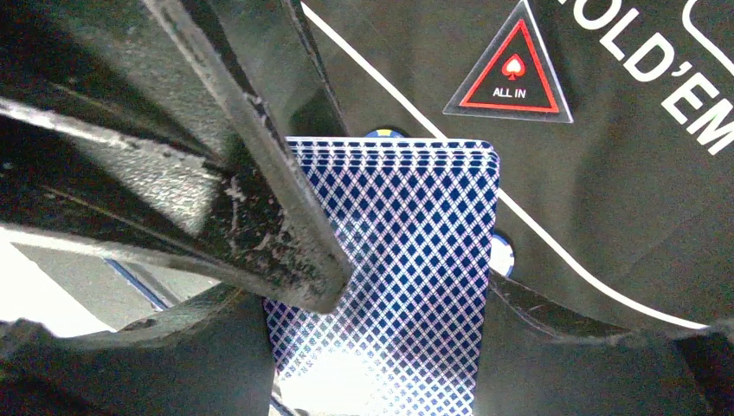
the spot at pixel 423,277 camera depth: 0.098 m
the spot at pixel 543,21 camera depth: 0.202 m
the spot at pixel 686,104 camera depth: 0.200 m
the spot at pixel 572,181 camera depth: 0.222 m
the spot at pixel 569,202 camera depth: 0.226 m
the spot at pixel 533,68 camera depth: 0.202 m
